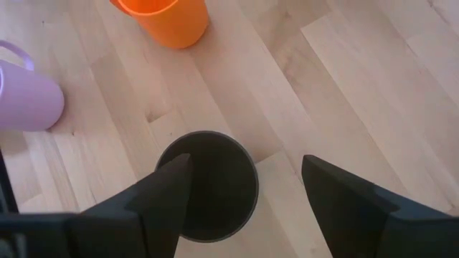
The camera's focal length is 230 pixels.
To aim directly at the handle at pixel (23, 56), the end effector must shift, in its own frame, up.
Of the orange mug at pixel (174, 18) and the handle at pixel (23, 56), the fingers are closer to the orange mug.
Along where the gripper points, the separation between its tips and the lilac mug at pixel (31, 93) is 18.4 centimeters.
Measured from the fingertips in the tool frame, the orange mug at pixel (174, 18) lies 6.9 centimeters left, 7.8 centimeters up and 17.4 centimeters forward.
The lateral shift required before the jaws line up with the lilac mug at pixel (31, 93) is 25.5 centimeters left.
